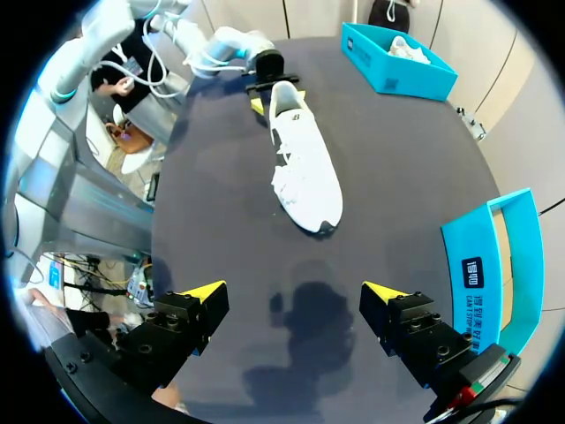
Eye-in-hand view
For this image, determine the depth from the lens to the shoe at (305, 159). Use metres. Approximately 0.283 metres.
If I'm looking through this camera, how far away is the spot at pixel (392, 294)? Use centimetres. About 8.7 centimetres from the camera.
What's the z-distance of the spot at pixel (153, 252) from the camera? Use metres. I'd say 0.343 metres.
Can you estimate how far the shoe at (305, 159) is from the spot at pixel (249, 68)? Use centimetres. Roughly 35.0 centimetres in a straight line.
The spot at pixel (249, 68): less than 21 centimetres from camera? No.
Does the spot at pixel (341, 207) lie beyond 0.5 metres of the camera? No.
